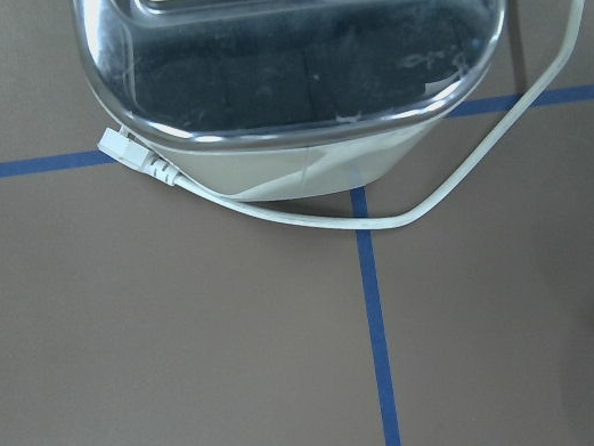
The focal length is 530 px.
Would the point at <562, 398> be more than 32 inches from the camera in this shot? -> Nope
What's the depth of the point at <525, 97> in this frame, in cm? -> 36.1 centimetres
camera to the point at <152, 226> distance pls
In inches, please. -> 14.2 inches
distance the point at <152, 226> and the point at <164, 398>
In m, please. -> 0.116 metres
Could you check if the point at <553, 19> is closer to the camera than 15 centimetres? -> Nope
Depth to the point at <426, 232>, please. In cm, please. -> 36.1 centimetres
